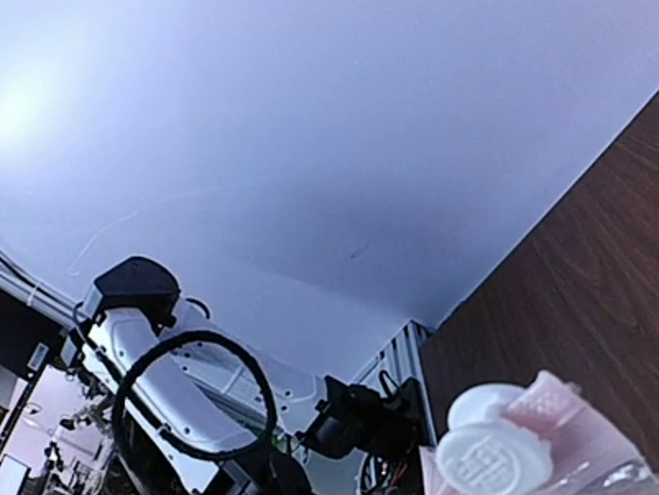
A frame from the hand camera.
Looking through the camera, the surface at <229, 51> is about 645 mm away.
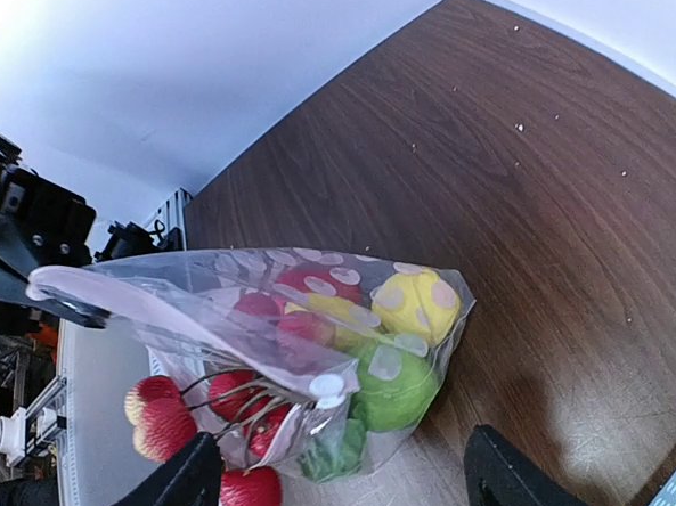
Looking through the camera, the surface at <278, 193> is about 591 mm away.
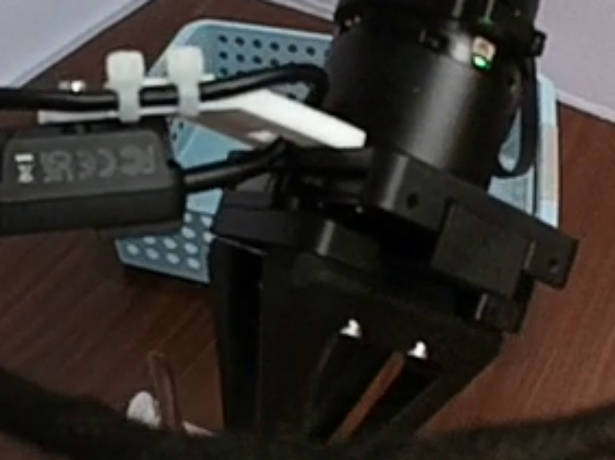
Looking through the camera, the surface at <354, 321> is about 178 mm away.
